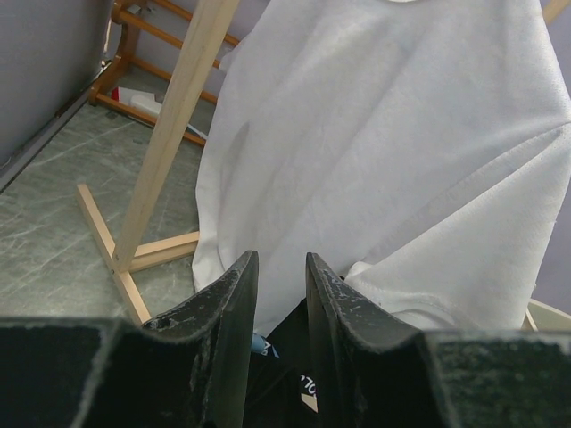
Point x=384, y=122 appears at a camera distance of 273 millimeters.
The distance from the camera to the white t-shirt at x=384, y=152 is 273 millimeters.
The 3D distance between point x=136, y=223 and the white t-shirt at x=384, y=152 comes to 250 millimeters.
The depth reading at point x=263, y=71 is 418 millimeters.
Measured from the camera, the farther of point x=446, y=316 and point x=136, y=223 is point x=136, y=223.
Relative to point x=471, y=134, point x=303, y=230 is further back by 116 millimeters.
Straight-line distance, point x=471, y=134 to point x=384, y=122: 71 millimeters.
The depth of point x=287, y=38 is 387 millimeters.
